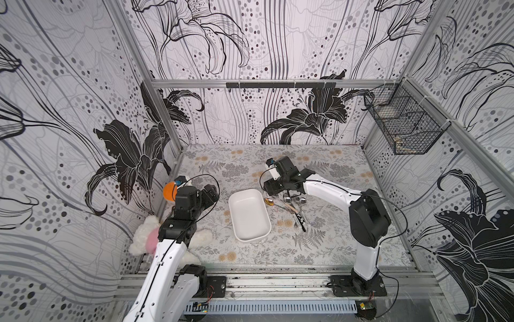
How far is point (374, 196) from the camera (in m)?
0.516
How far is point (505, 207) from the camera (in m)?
0.551
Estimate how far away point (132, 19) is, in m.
0.750
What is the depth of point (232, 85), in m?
0.932
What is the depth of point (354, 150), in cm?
122.7
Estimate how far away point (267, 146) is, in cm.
125.5
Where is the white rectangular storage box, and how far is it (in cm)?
(250, 215), 94.0 cm
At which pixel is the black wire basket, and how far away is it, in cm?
(405, 117), 91.1 cm
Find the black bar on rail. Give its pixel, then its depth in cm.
(229, 85), 92.5 cm
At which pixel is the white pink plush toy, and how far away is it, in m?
(147, 236), 0.778 m
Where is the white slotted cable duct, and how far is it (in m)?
(315, 305), 0.716 m
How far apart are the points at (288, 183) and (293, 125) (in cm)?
55.7
